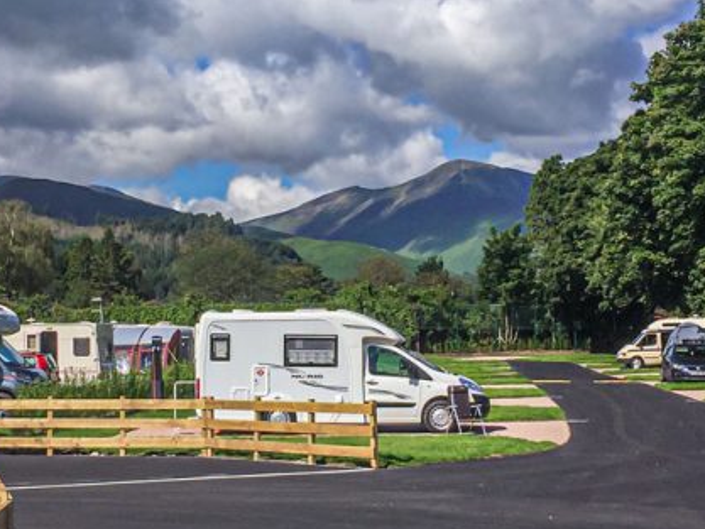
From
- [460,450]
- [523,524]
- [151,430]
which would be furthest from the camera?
[151,430]

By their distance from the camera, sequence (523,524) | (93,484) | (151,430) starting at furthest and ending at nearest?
(151,430) → (93,484) → (523,524)

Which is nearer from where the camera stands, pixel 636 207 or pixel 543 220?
pixel 636 207

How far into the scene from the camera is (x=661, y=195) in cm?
3862

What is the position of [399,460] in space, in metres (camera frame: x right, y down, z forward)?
(0.77, 3.22, 18.26)

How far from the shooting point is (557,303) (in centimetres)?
7132

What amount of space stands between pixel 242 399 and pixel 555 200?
51924 millimetres

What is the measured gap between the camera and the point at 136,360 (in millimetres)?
36930

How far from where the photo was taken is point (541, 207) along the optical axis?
7272 cm

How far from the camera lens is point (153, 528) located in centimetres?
1194

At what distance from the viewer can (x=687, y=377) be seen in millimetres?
38408

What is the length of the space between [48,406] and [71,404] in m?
0.58

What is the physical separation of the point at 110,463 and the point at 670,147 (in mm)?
26325

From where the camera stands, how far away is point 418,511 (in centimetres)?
1312

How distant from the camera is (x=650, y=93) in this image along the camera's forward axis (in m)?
46.0

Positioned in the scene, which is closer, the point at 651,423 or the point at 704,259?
the point at 651,423

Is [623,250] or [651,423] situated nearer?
[651,423]

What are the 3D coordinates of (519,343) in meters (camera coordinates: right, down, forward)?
(10.79, 5.13, 72.12)

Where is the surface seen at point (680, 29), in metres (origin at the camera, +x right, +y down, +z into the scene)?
(12.33, -8.85, 42.17)

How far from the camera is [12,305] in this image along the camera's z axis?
2340 inches

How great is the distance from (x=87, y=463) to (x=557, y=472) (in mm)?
7795

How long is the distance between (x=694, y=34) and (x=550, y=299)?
3229 centimetres

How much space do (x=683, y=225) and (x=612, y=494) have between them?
26.1 m
